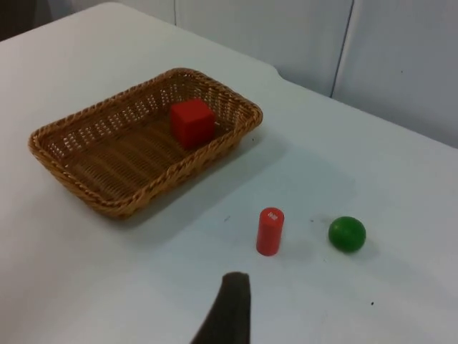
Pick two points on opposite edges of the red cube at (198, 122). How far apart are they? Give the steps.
True span ≈ 7.3 cm
Opposite edges: (171, 129), (215, 118)
Span in pixels = √((215 - 171)² + (129 - 118)²) = 45 px
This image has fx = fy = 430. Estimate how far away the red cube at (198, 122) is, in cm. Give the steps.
Depth = focal length · true span / span in pixels = 430 · 7.3 / 45 = 69.8 cm
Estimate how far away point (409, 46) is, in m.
0.711
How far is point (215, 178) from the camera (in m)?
0.643
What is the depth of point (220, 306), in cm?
9.5
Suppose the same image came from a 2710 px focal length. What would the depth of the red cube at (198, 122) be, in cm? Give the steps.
Depth = focal length · true span / span in pixels = 2710 · 7.3 / 45 = 439.6 cm
